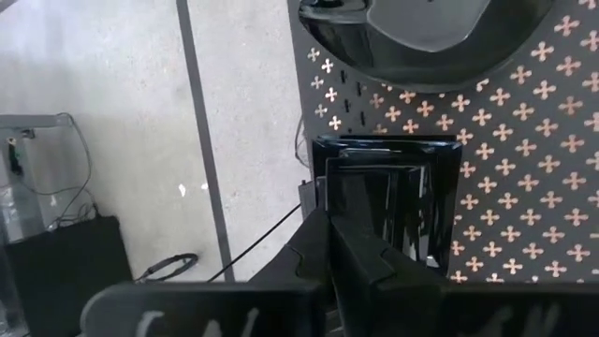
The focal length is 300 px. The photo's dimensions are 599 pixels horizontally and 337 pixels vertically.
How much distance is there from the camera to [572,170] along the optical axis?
0.409ft

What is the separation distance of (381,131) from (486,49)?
5.8 cm

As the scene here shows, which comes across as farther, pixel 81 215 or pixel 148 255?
pixel 81 215

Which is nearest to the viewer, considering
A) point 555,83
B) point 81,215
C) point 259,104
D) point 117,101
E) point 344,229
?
point 344,229

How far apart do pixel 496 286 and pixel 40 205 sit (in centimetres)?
275.6

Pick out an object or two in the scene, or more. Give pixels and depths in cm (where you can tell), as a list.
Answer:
- square black plate (388,191)
- rounded dish (430,42): 13.5 cm

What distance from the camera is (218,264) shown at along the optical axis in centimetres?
157.9

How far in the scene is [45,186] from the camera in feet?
7.224

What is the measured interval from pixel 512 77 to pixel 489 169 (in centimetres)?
4.2

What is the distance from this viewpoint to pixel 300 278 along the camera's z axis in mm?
60

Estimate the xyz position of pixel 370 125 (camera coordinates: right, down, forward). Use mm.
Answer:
(36, -24, 162)

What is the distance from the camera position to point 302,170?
1.266 m

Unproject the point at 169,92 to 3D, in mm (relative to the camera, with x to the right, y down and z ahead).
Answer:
(-683, -411, 1561)

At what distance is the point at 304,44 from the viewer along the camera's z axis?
17.2 centimetres

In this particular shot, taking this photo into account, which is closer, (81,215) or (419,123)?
(419,123)

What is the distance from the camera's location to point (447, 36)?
0.133 m

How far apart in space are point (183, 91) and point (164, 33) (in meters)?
0.319

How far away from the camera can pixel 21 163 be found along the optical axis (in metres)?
1.942
